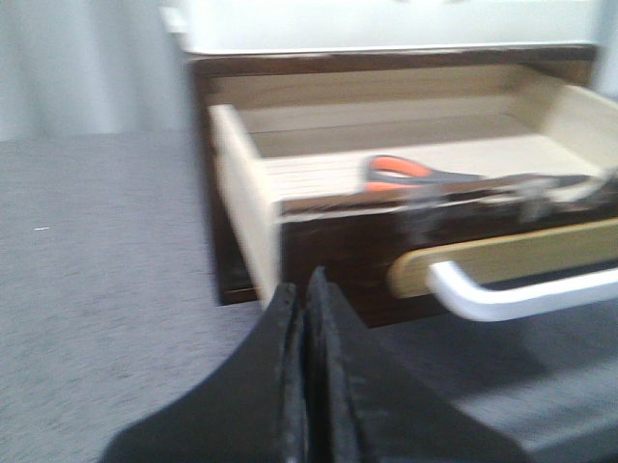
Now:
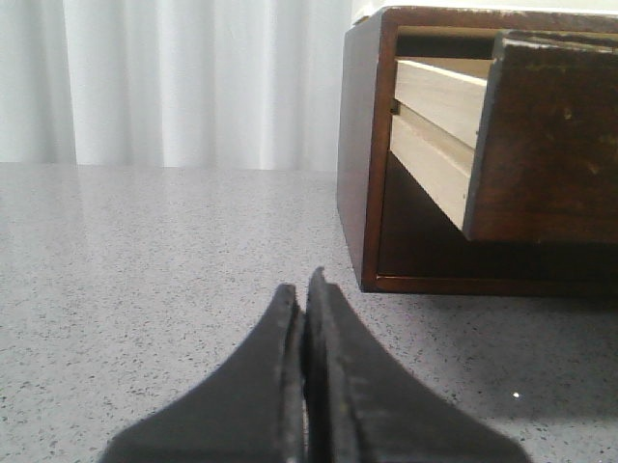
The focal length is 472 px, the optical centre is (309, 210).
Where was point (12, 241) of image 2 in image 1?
out of view
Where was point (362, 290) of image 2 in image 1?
[221, 303]
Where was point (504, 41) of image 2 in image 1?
[282, 220]
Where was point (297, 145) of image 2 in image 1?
[142, 103]
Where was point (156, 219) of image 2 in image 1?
out of view
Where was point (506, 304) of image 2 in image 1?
hidden
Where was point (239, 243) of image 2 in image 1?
[91, 256]
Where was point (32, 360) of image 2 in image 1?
out of view
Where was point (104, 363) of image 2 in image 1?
out of view
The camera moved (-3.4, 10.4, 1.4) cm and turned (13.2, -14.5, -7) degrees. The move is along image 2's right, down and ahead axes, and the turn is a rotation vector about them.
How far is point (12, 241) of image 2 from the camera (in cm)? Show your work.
Same point in image 1: out of view, so can't triangulate
Depth by eye ≈ 46.2 cm
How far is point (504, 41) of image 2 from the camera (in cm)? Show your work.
Same point in image 1: (282, 220)
Lens distortion: small
Without the rotation = (282, 220) rotated by (-13.2, 14.5, 7) degrees = (396, 337)
Shift in y = 337 − 41 = 296 px
Pixels from centre = 337 − 210 = 127 px
Depth = (focal length × move down − pixels from centre × move ahead) ÷ shift = (472 × 10.4 − 127 × 1.4) ÷ 296 = (4908.8 − 177.8) ÷ 296 = 4731 ÷ 296 = 16.0 cm
